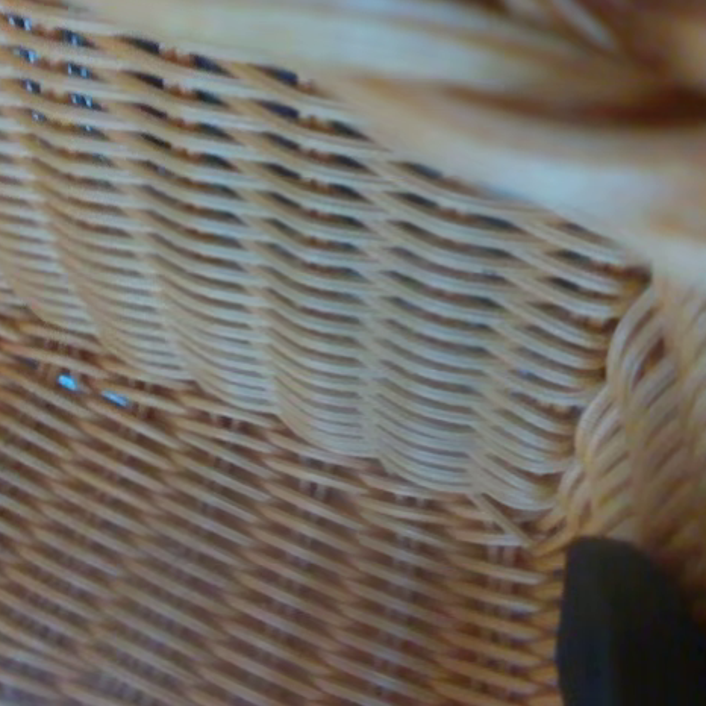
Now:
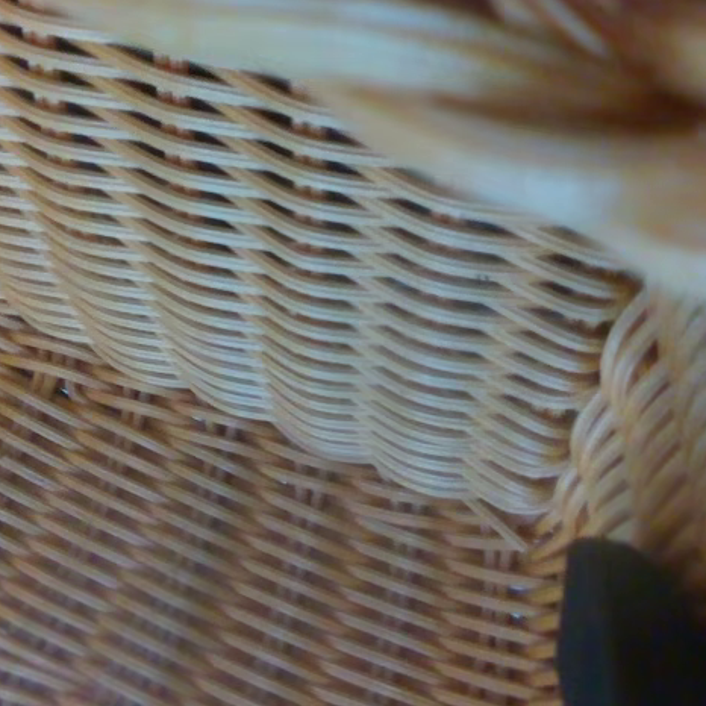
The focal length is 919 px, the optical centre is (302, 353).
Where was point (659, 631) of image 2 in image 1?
on the gripper
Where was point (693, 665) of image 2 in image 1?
on the gripper
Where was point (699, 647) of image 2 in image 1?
on the gripper
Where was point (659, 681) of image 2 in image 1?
on the gripper
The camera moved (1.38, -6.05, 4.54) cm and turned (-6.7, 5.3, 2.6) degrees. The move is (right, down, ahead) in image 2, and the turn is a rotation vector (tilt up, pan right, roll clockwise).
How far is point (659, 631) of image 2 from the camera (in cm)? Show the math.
Same point in image 1: it moves with the camera, so can't triangulate
Depth ≈ 9.7 cm
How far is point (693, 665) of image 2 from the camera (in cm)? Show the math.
Same point in image 1: it moves with the camera, so can't triangulate
Depth ≈ 9.1 cm
